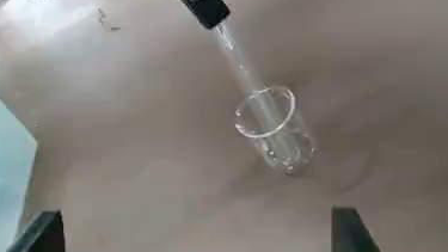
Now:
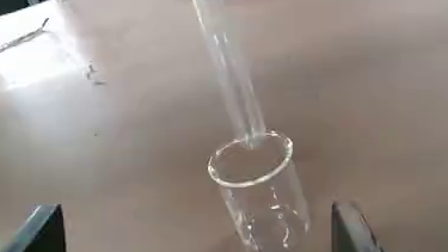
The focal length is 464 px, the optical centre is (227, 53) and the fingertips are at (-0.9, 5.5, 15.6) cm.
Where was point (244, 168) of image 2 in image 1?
[260, 120]
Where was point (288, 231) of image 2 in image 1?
[300, 151]
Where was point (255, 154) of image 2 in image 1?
[266, 104]
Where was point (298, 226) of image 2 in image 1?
[308, 147]
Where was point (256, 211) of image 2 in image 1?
[274, 139]
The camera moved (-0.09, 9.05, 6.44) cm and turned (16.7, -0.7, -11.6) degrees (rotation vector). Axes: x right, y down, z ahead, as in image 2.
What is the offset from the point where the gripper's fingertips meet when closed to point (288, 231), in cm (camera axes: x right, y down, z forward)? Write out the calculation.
Same point in image 1: (300, 151)
Lens distortion: small
Without the rotation = (300, 151) rotated by (-16.7, 0.7, 11.6) degrees = (276, 321)
Parallax in y = 321 - 231 = 90 px
Pixels from centre = 321 - 53 = 268 px
Depth = (focal length * move down - pixels from centre * move ahead) / parallax = (464 * 9.05 - 268 * 6.44) / 90 = (4199.2 - 1725.92) / 90 = 2473.28 / 90 = 27.5 cm
Right of the camera = (x - centre x) * depth / focal length = (288 - 227) * 27.5 / 464 = 3.6 cm
Down from the camera = (y - centre y) * depth / focal length = (231 - 53) * 27.5 / 464 = 10.5 cm
Offset = (right, down, depth) - fingertips = (3.6, 10.5, 27.5) - (-0.9, 5.5, 15.6) = (4.5, 5.0, 11.9) cm
Between the fingers? no
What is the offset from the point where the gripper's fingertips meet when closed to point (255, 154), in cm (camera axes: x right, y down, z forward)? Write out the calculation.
Same point in image 1: (266, 104)
Lens distortion: small
Without the rotation = (266, 104) rotated by (-16.7, 0.7, 11.6) degrees = (249, 257)
Parallax in y = 257 - 154 = 103 px
Pixels from centre = 257 - 53 = 204 px
Depth = (focal length * move down - pixels from centre * move ahead) / parallax = (464 * 9.05 - 204 * 6.44) / 103 = (4199.2 - 1313.76) / 103 = 2885.44 / 103 = 28.0 cm
Right of the camera = (x - centre x) * depth / focal length = (255 - 227) * 28.0 / 464 = 1.7 cm
Down from the camera = (y - centre y) * depth / focal length = (154 - 53) * 28.0 / 464 = 6.1 cm
Offset = (right, down, depth) - fingertips = (1.7, 6.1, 28.0) - (-0.9, 5.5, 15.6) = (2.6, 0.6, 12.4) cm
Between the fingers? no
